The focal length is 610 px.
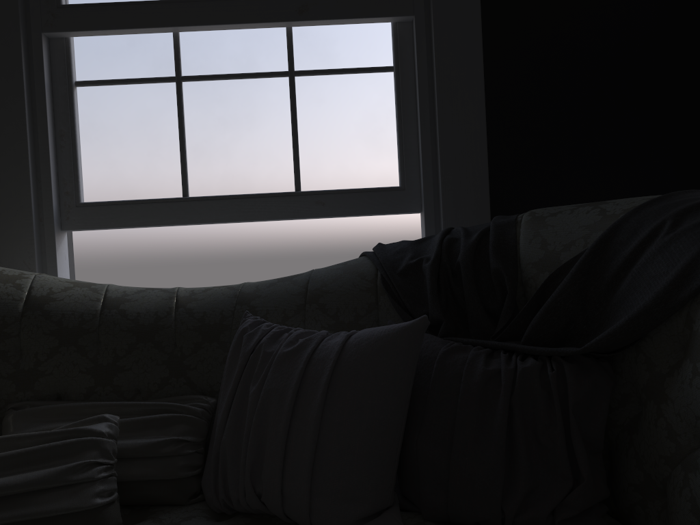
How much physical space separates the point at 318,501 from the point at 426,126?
1465 mm

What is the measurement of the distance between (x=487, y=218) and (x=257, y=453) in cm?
129

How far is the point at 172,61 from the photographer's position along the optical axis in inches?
90.5

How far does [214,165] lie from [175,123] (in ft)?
0.71

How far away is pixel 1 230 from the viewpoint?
2.19 meters

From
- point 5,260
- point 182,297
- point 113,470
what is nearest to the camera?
point 113,470

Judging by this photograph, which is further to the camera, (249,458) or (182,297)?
(182,297)

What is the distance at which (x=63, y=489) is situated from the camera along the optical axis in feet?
4.08

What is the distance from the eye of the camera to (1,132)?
219 cm

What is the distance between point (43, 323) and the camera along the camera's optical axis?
5.49 feet

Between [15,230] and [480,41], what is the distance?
182cm

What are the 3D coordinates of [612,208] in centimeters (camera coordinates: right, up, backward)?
(63, 16, -146)

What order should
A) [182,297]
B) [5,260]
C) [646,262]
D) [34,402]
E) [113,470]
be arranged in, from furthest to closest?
[5,260] > [182,297] > [34,402] > [113,470] > [646,262]

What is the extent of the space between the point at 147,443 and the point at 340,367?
0.52 meters

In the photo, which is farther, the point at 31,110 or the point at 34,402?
the point at 31,110

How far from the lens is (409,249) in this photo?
68.5 inches

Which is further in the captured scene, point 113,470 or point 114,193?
point 114,193

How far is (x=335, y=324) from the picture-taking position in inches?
65.4

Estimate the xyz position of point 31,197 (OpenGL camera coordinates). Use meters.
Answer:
(-1.15, 0.28, -2.19)

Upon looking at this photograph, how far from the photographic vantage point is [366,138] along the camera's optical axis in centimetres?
232

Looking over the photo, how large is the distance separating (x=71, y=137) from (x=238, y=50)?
2.33 ft

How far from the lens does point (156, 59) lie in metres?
2.30

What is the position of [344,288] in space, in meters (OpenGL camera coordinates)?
(-0.02, -0.04, -1.72)
